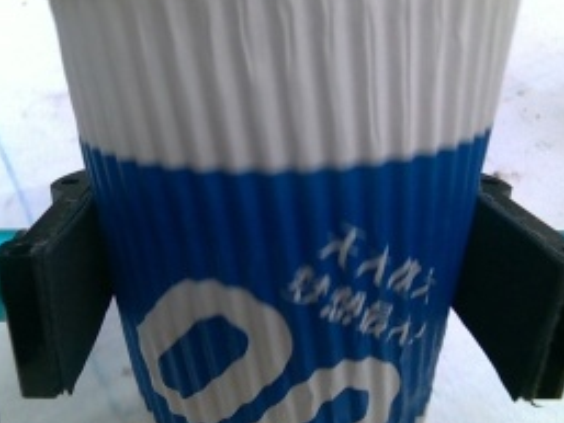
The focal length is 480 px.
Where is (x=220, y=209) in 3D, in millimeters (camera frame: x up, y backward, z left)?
(0, -60, 8)

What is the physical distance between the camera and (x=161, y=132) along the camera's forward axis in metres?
0.057

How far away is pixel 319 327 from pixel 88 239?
41mm

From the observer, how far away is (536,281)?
76 mm

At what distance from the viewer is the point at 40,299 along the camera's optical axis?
0.067 m

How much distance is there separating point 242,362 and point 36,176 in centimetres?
12.9

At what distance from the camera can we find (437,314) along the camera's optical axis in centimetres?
8.0

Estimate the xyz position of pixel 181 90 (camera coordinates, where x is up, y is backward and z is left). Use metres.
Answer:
(0.014, -0.054, 0.012)

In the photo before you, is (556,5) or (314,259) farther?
(556,5)

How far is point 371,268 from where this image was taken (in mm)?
64

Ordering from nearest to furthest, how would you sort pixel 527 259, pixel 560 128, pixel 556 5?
pixel 527 259 < pixel 560 128 < pixel 556 5

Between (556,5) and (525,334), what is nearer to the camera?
(525,334)

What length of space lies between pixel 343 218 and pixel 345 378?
0.082ft

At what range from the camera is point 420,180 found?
6.3 cm

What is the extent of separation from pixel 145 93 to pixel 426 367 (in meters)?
0.064

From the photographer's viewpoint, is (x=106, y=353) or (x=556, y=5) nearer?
(x=106, y=353)

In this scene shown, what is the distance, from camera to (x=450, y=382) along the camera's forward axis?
5.53 inches

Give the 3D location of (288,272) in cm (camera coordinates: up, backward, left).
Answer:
(-0.8, -6.2, -0.1)

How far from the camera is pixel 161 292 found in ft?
0.226

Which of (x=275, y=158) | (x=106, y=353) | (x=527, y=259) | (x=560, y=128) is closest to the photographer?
(x=275, y=158)

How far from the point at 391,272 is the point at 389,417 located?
27mm

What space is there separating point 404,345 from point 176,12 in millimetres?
56

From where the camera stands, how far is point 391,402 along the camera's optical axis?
76 mm
